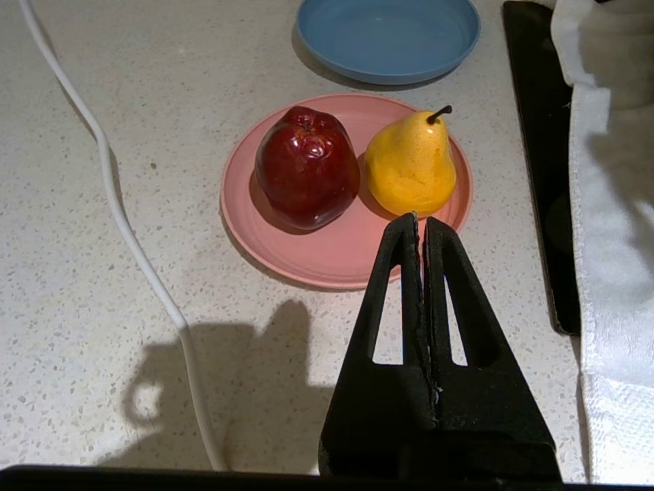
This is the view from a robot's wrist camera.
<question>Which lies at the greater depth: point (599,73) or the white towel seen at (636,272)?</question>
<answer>point (599,73)</answer>
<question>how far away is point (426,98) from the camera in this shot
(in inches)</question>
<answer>17.5</answer>
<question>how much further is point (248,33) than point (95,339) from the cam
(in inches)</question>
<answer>7.5</answer>
